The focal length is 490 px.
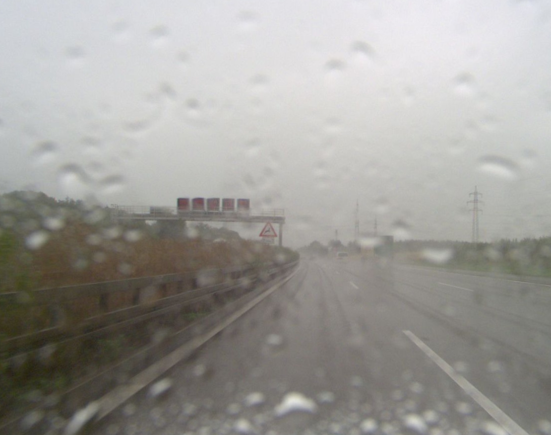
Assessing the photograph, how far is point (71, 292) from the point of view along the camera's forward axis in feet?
21.3

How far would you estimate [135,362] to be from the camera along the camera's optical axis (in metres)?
6.93

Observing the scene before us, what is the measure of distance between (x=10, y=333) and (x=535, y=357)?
21.0 feet

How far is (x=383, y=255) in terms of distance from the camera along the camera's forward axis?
61.0 m

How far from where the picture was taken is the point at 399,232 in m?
60.9

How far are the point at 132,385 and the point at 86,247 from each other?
93.6 inches

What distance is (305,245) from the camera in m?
30.8

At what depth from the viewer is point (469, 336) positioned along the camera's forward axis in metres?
8.39

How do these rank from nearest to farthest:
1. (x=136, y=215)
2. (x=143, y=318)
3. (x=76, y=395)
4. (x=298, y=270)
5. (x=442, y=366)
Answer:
(x=76, y=395)
(x=442, y=366)
(x=143, y=318)
(x=298, y=270)
(x=136, y=215)

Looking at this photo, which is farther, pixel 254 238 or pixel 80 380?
pixel 254 238

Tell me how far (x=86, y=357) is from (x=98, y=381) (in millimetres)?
665

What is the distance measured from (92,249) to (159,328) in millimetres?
2397

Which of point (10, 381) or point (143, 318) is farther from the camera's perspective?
point (143, 318)

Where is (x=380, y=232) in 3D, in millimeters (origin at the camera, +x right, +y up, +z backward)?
(13598, -1984, -61354)

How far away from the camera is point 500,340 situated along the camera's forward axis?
7.79 meters

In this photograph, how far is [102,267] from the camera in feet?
25.3

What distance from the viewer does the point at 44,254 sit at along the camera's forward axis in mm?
7227

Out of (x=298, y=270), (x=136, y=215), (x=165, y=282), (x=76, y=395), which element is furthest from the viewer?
(x=136, y=215)

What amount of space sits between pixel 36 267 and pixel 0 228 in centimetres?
61

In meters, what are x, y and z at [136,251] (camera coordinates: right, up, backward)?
(-2.50, -0.65, -9.18)

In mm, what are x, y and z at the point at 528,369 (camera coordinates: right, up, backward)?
(3250, -1918, -5876)

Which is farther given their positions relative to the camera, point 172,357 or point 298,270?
point 298,270

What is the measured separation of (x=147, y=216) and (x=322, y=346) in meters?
57.4
